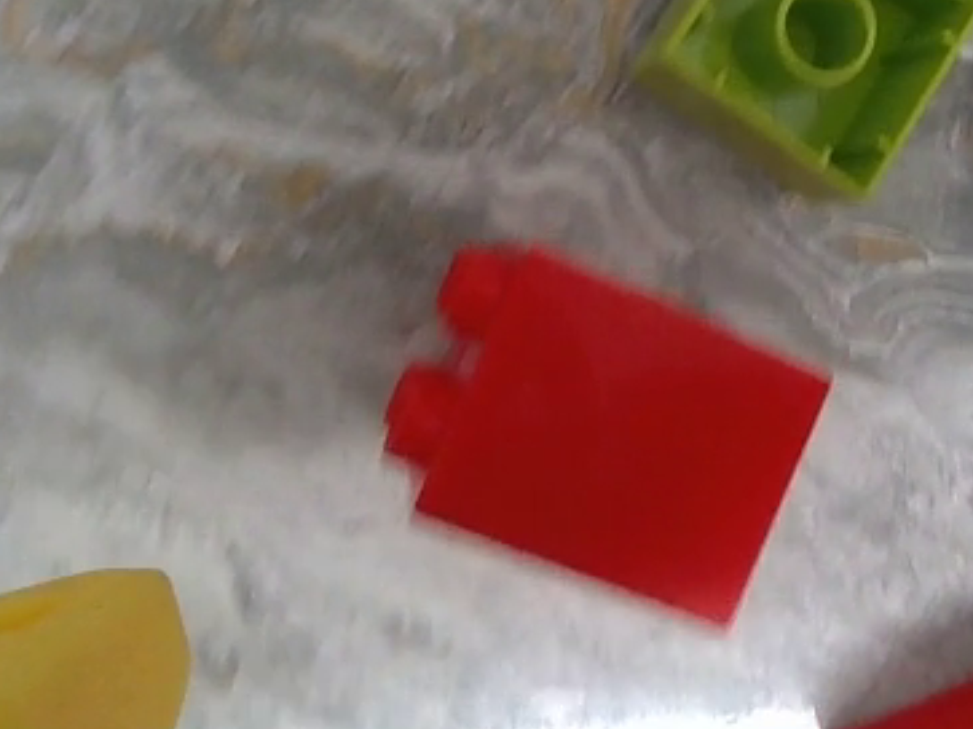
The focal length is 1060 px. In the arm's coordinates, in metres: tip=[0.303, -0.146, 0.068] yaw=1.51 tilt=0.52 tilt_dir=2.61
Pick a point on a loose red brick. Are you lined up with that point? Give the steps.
Loose red brick: at (609, 427)
Going straight down, the gripper lands at: (605, 556)
Offset right in the image ≈ 0.000 m
Offset up in the image ≈ 0.015 m
Image right, in the arm's axes = (cos(yaw), sin(yaw)) = (cos(1.51), sin(1.51)) = (0.061, 0.998)
Image up, in the arm's axes = (-sin(yaw), cos(yaw)) = (-0.998, 0.061)
Move = offset right * image right + offset up * image up = 0.000 * (0.061, 0.998) + 0.015 * (-0.998, 0.061) = (-0.015, 0.001) m
Target = tip + move = (0.303, -0.146) + (-0.015, 0.001) = (0.288, -0.145) m
Distance to move = sqrt((-0.015)^2 + 0.001^2) = 0.015 m
Lined up (within 0.02 m)? 0.015 < 0.02, so yes
